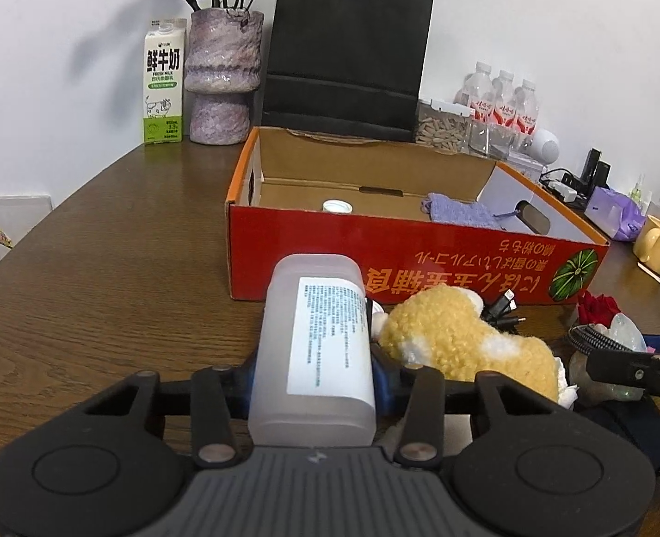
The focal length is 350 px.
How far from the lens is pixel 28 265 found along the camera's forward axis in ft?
0.725

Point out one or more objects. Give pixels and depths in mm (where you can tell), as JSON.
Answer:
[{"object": "milk carton", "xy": [163, 82], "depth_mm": 488}, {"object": "frosted white plastic bottle", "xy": [317, 327], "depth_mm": 122}, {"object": "yellow mug", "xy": [657, 244]}, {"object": "red cardboard box", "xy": [414, 263], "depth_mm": 224}]

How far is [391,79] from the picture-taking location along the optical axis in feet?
1.664

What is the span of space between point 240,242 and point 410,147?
293 millimetres

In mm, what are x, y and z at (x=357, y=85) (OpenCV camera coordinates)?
(48, -300, 513)

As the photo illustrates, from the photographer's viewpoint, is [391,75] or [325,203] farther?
[391,75]

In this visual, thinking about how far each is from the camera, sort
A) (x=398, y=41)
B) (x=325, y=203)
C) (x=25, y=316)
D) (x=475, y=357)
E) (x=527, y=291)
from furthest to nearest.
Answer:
(x=398, y=41)
(x=325, y=203)
(x=527, y=291)
(x=25, y=316)
(x=475, y=357)

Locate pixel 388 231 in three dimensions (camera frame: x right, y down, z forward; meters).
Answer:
(0.035, -0.022, 0.206)

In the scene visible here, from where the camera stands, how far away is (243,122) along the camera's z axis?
21.88 inches

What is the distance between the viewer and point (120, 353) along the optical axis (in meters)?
0.175

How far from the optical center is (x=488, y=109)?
590 millimetres

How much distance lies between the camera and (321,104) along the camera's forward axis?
0.526 meters

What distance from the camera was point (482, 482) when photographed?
4.8 cm

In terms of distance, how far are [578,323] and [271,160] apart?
0.372m

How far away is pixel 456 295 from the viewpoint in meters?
0.175

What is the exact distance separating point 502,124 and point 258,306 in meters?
0.645

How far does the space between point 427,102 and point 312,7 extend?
25.3 cm

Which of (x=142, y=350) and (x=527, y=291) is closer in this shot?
(x=142, y=350)
